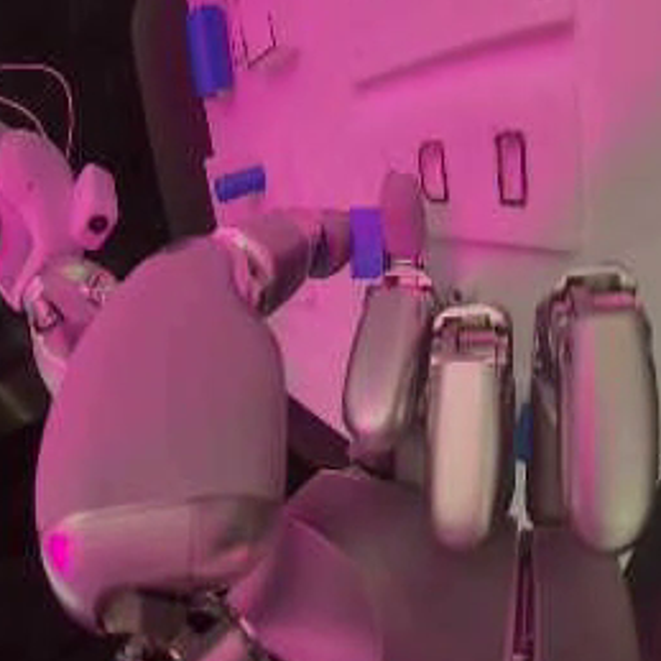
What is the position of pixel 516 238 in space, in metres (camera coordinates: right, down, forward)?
(0.074, -0.028, 0.124)

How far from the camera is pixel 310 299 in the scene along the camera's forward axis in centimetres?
27.0

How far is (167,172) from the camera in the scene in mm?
476

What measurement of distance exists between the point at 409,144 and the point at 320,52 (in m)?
0.075

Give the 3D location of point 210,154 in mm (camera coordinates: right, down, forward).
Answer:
(-128, -147, 336)

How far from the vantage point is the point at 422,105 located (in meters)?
0.139

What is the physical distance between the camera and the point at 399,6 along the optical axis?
0.401 feet

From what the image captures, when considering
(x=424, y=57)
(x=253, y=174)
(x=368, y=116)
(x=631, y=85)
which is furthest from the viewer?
(x=253, y=174)

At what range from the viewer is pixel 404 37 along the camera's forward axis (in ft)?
0.415

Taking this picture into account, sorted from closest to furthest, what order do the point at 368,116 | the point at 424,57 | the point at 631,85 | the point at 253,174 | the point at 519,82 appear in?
the point at 631,85
the point at 519,82
the point at 424,57
the point at 368,116
the point at 253,174

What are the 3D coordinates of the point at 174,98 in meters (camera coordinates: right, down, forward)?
(-0.200, -0.232, 0.376)

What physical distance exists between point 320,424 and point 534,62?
11.60 inches

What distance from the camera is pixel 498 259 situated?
0.457ft

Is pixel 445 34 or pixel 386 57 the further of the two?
pixel 386 57

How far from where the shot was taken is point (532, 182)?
112 mm

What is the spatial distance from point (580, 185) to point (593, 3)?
0.052m

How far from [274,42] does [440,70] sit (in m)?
0.105

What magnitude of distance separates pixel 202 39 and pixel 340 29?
142 millimetres

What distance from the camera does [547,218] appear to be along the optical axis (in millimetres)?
112

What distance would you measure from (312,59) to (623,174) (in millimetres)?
169

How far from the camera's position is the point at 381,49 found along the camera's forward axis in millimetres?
138

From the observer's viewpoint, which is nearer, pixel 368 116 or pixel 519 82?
pixel 519 82

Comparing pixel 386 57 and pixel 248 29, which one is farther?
pixel 248 29
